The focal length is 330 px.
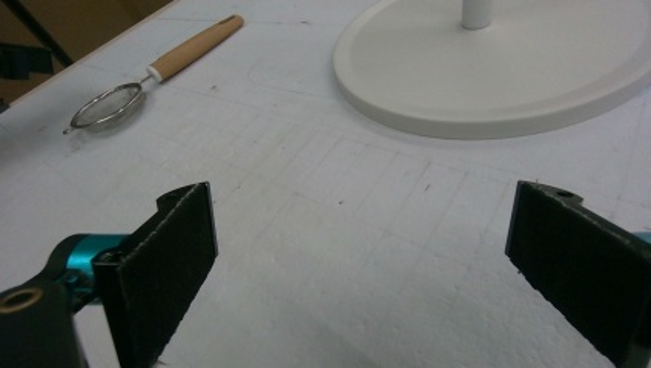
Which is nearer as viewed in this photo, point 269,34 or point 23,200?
point 23,200

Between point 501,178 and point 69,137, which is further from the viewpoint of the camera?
point 69,137

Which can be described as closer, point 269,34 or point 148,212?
point 148,212

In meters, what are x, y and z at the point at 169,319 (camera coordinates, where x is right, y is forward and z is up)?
(-0.033, 0.071, -0.029)

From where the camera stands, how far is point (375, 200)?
0.557 ft

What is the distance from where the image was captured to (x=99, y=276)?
5.8cm

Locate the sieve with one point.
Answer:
[108, 106]

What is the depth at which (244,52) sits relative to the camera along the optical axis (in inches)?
13.20

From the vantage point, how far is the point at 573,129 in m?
0.17

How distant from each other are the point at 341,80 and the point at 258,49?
140 millimetres

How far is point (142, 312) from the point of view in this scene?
6.2 cm

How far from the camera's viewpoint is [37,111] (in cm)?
38.9

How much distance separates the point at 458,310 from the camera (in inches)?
4.94

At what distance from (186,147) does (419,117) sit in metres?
0.17

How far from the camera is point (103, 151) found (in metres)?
0.28

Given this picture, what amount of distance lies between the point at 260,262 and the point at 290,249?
0.054ft

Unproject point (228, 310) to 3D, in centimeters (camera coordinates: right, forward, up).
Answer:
(-4.4, 15.2, -5.8)

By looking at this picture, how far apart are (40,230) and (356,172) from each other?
22.5 cm
